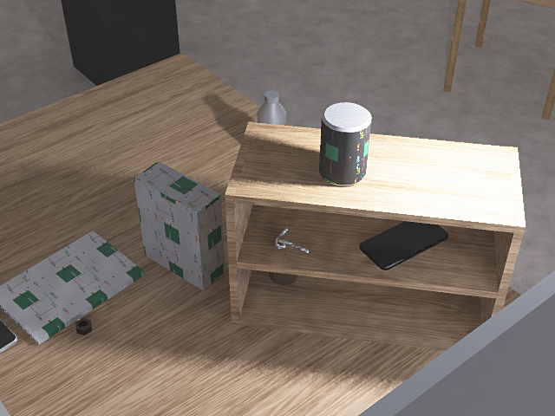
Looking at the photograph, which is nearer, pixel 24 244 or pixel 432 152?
pixel 432 152

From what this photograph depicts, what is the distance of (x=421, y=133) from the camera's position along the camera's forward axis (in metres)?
2.900

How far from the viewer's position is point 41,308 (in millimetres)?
1442

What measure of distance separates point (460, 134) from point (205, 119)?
129.3 cm

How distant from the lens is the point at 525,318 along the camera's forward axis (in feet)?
2.658

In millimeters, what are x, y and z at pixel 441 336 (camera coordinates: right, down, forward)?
(283, 222, 1393)

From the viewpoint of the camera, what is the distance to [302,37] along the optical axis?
340.5cm

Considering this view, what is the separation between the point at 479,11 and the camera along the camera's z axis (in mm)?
3581

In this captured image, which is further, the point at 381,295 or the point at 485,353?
the point at 381,295

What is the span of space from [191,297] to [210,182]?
0.330 m

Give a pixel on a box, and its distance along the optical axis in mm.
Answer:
[181, 224], 1411 mm

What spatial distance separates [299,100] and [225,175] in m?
1.369

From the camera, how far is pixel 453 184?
125.2cm

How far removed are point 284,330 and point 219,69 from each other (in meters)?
1.966

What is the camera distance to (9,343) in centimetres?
138.6

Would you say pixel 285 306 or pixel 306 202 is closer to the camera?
pixel 306 202

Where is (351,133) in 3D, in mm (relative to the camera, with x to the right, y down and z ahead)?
(108, -108, 1177)

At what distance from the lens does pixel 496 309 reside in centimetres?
130.1
